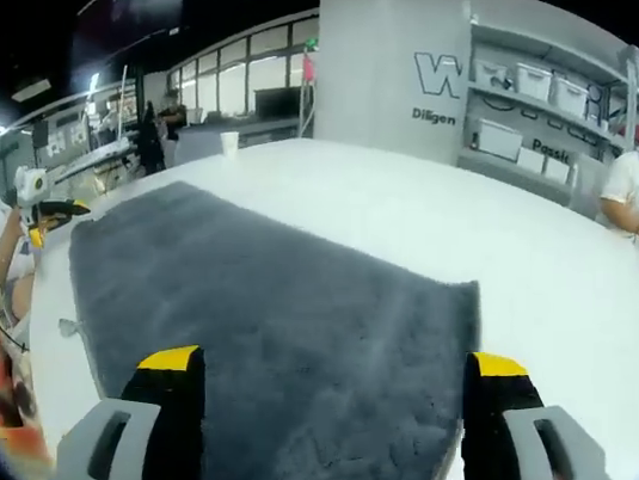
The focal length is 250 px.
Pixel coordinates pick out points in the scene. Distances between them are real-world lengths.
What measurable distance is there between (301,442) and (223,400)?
0.217ft

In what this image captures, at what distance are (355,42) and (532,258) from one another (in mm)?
2797

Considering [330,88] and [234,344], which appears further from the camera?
[330,88]

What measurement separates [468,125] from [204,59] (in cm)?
532.3

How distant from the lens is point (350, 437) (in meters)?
0.130

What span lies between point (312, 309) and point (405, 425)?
5.51 inches

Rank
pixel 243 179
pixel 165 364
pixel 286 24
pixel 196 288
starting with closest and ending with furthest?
pixel 165 364 → pixel 196 288 → pixel 243 179 → pixel 286 24

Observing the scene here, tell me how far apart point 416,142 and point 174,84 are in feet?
20.661

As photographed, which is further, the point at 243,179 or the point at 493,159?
the point at 493,159

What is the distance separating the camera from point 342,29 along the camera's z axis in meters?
2.061

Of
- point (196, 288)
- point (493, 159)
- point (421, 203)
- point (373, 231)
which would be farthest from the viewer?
point (493, 159)

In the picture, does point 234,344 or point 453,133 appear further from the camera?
point 453,133

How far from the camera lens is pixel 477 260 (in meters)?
0.324

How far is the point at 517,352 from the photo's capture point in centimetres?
18.0

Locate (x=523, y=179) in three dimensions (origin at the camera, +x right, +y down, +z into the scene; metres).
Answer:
(1.862, -0.553, 1.708)

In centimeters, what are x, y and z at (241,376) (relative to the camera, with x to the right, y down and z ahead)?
(-6.2, 10.9, 17.4)

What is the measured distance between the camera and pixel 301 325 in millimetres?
224

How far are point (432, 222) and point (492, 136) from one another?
73.71 inches

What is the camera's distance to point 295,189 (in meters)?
0.547

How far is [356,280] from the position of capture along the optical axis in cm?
28.4

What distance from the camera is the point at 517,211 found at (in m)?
0.509

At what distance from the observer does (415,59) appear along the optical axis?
195.1 cm

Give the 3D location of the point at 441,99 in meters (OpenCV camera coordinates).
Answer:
(1.201, -1.398, 2.021)
